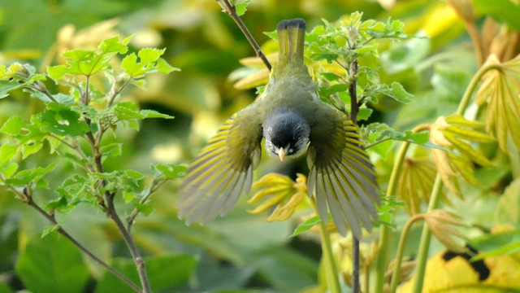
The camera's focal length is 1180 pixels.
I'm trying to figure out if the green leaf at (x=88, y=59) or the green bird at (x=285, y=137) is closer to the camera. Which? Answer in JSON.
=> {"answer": "green leaf"}
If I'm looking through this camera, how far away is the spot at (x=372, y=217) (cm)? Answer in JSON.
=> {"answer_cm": 66.7}
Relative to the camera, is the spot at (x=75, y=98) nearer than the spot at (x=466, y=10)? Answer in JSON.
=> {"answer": true}
